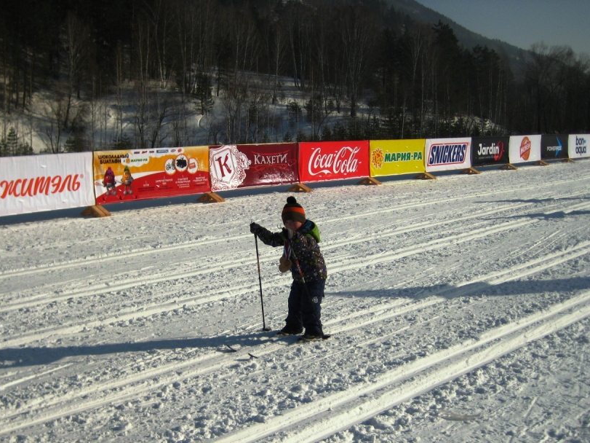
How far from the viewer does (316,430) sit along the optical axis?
412 centimetres

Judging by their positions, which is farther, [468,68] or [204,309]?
[468,68]

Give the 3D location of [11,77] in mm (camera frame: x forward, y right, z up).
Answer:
(44265, -23224, 11770)

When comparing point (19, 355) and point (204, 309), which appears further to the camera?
point (204, 309)

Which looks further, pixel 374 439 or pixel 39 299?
pixel 39 299

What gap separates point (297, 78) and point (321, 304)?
6001cm

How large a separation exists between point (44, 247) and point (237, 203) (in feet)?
20.1

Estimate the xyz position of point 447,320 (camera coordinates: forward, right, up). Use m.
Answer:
(6.52, 1.75, -1.14)

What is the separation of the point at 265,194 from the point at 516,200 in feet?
23.9

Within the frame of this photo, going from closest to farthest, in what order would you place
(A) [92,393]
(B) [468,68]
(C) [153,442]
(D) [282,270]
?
(C) [153,442]
(A) [92,393]
(D) [282,270]
(B) [468,68]

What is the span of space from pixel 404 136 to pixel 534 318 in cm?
4580

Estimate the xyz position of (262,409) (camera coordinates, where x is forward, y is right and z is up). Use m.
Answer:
(4.42, -0.26, -1.50)

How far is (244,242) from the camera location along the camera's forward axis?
10775 millimetres

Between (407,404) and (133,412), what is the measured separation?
2.20m

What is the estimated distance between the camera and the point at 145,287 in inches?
312

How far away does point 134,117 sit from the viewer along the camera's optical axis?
1713 inches

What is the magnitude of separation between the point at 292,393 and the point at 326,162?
14.6 meters

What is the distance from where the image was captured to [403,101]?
55.1 meters

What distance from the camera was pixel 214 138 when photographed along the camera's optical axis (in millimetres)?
42225

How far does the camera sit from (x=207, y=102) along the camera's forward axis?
1813 inches

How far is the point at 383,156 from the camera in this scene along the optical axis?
2027cm

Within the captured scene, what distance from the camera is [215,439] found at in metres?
3.97

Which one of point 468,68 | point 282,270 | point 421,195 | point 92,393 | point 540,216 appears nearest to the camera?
point 92,393
